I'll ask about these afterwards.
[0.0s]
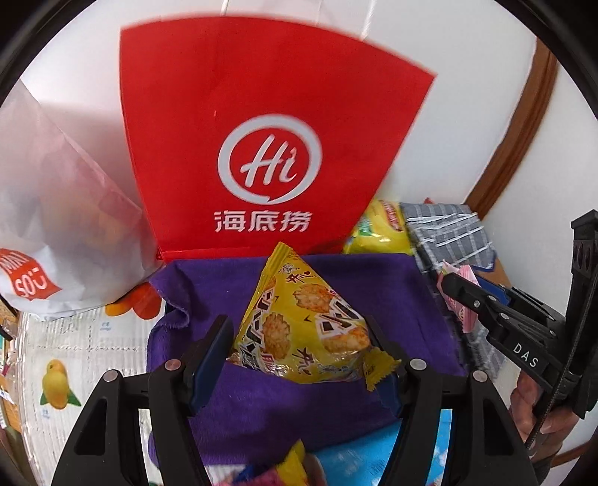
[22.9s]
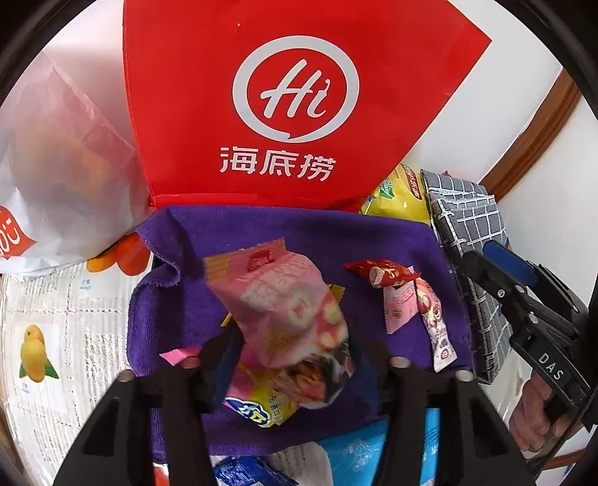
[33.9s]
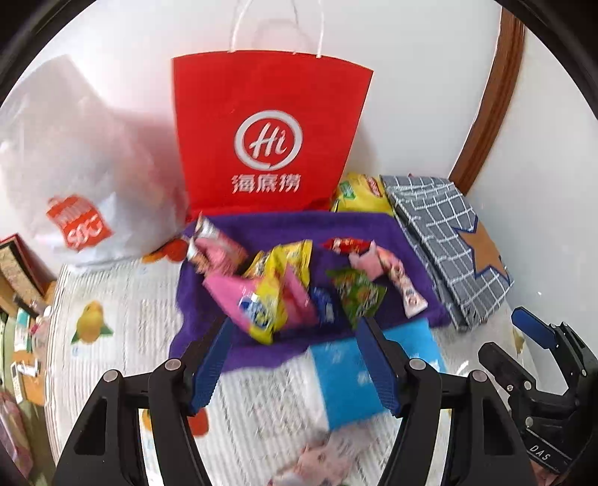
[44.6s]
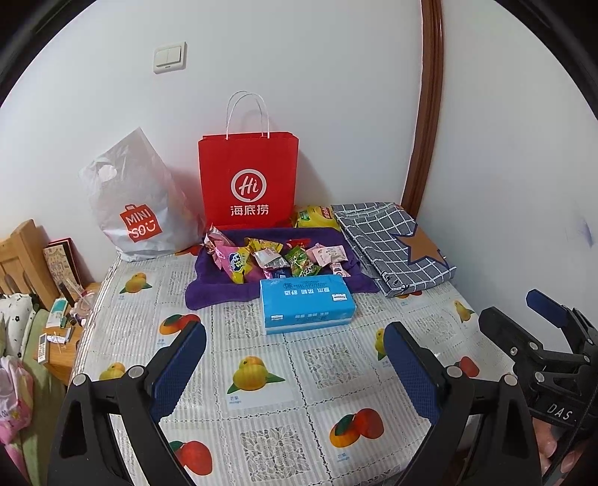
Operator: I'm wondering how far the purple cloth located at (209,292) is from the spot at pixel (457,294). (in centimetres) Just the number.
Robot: 59.4
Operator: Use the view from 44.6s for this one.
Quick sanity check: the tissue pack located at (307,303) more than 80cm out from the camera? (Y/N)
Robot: N
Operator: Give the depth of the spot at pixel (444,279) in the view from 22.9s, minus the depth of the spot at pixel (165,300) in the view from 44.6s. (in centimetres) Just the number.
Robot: -16.3
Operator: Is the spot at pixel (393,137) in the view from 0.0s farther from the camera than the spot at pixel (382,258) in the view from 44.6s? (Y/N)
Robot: N
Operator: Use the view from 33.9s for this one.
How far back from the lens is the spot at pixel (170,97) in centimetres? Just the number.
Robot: 25.0
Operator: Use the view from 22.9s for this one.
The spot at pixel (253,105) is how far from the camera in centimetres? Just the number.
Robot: 12.4
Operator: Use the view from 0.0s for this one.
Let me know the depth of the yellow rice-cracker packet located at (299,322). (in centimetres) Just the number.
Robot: 8.7
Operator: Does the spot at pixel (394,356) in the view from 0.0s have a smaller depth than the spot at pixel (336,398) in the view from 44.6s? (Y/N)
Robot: Y
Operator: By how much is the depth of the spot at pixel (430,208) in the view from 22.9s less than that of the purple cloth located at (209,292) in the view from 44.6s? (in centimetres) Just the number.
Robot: 10.6
